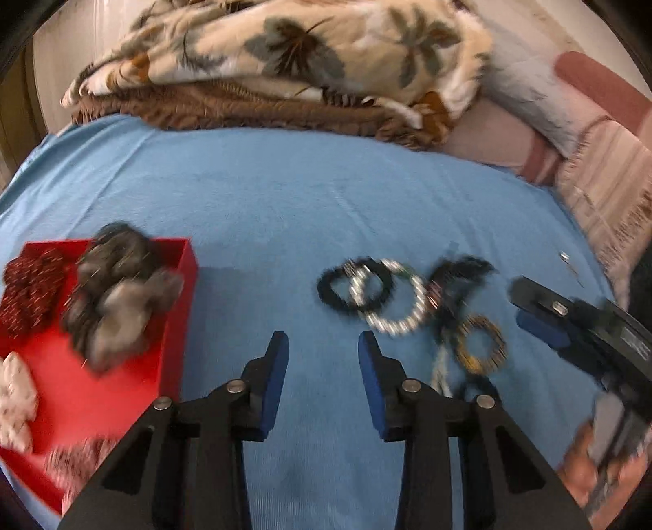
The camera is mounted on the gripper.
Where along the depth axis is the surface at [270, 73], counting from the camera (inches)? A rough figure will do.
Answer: 10 inches
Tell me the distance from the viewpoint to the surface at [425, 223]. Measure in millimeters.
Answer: 264 millimeters
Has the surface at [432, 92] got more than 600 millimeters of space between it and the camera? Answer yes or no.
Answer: no
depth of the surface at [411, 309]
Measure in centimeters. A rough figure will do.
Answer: 20 centimeters
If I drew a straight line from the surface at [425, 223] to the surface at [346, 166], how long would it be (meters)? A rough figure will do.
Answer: 0.12 meters
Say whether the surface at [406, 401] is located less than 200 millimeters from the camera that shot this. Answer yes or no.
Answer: yes
